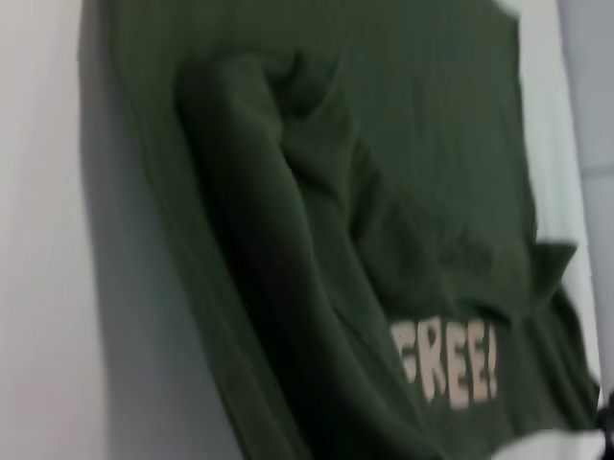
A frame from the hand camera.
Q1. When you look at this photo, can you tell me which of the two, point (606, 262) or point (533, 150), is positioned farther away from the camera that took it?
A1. Point (606, 262).

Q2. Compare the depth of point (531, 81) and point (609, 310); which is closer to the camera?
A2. Point (531, 81).

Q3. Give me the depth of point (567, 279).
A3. Around 71.2 centimeters.

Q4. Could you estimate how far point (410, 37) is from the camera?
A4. Around 40.6 centimeters.

